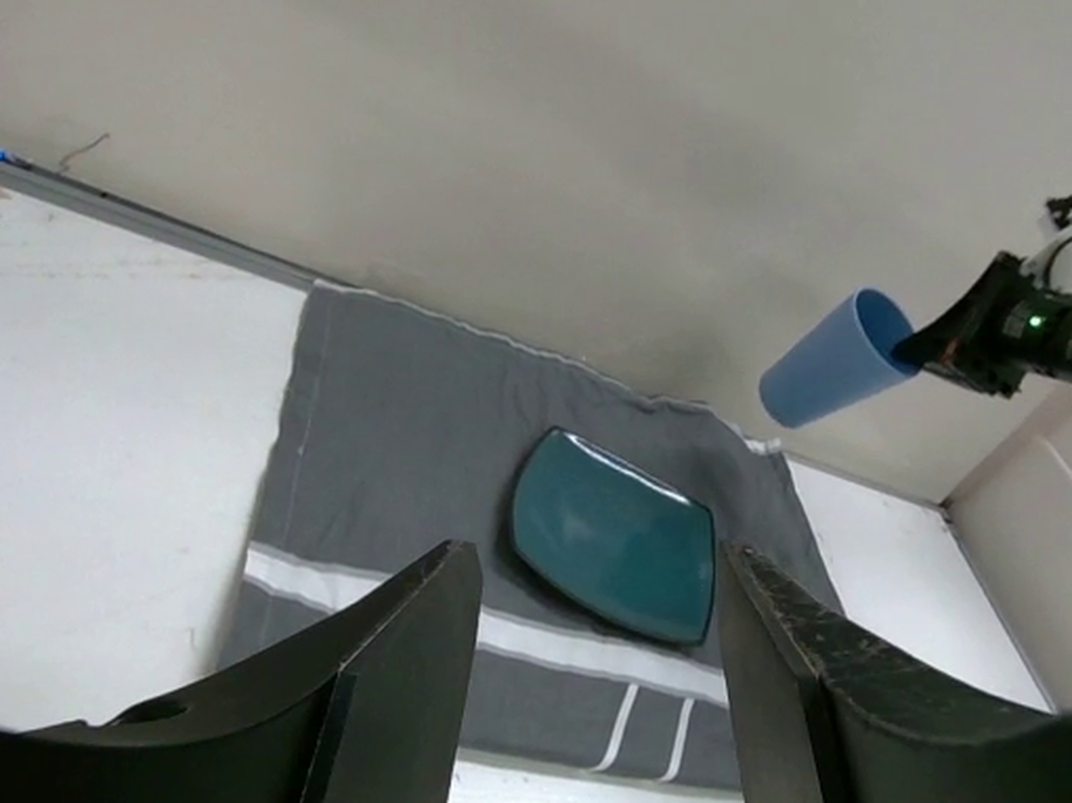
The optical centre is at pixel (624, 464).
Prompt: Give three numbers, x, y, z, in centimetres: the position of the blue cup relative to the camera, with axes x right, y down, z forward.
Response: [17.5, -8.2, 66.6]

